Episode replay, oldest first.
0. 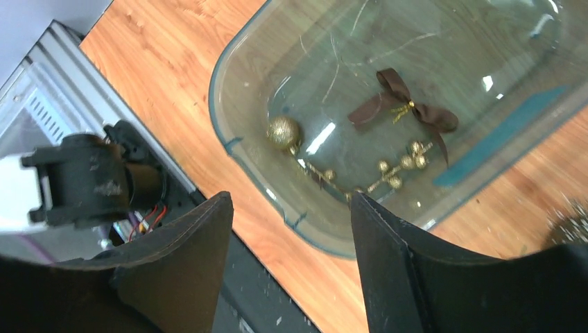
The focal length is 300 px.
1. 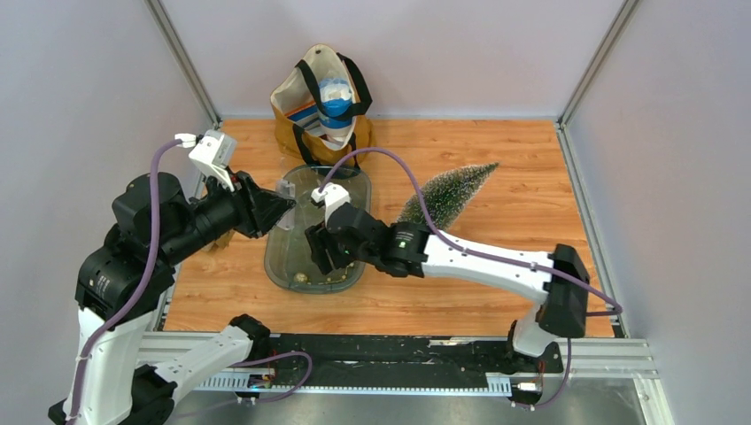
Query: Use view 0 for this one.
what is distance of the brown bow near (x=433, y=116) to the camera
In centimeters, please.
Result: about 30.7 centimetres
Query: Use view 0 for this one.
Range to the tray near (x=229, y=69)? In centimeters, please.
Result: about 29.5 centimetres
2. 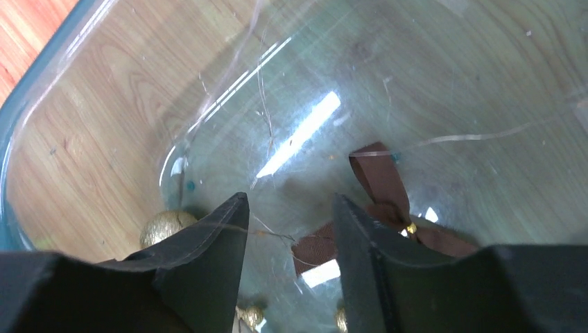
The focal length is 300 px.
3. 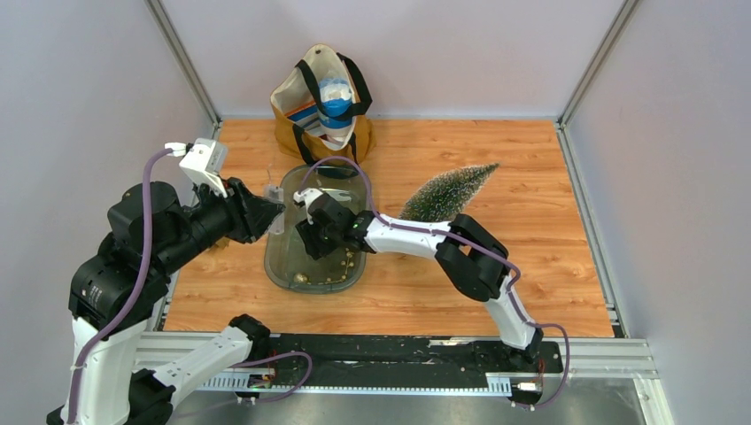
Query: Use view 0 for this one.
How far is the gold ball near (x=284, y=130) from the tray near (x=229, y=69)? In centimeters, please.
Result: about 8.5 centimetres
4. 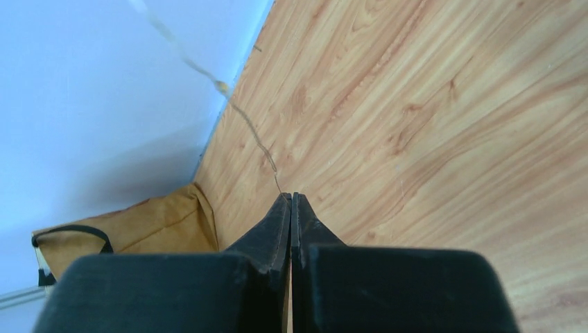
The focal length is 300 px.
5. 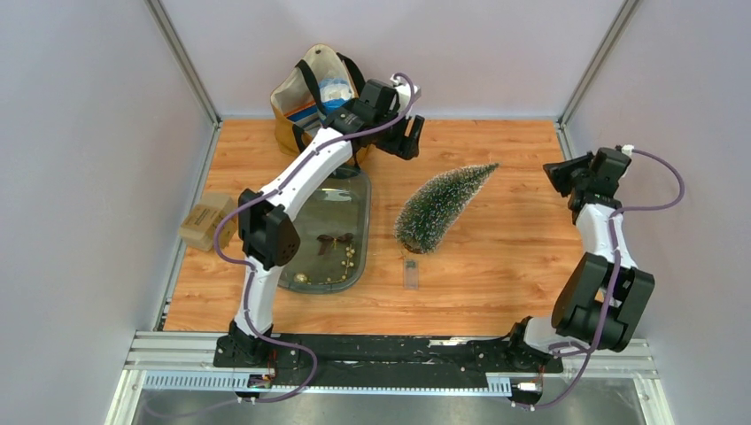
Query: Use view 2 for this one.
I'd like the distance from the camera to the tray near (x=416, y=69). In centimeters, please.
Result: about 16.3 centimetres
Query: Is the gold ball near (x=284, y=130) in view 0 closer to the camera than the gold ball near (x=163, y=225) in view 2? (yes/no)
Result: no
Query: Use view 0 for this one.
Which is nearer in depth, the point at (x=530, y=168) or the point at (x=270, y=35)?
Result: the point at (x=530, y=168)
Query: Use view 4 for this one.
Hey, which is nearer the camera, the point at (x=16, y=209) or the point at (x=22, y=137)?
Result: the point at (x=22, y=137)
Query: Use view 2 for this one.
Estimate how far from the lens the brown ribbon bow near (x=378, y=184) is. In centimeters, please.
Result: about 15.8 centimetres
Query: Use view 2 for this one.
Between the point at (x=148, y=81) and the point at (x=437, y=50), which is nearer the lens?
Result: the point at (x=437, y=50)
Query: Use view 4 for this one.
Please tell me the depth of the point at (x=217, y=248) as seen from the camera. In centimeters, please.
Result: about 62.0 centimetres
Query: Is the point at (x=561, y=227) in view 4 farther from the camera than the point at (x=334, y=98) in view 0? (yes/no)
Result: no
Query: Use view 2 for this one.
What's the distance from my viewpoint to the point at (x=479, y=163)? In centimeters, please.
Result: about 16.0 centimetres
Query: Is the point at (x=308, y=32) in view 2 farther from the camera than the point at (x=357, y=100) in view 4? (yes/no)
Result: no
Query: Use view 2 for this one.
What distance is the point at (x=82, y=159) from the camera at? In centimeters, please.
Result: about 22.4 centimetres
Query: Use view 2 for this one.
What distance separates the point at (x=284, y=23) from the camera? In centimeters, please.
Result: about 17.7 centimetres
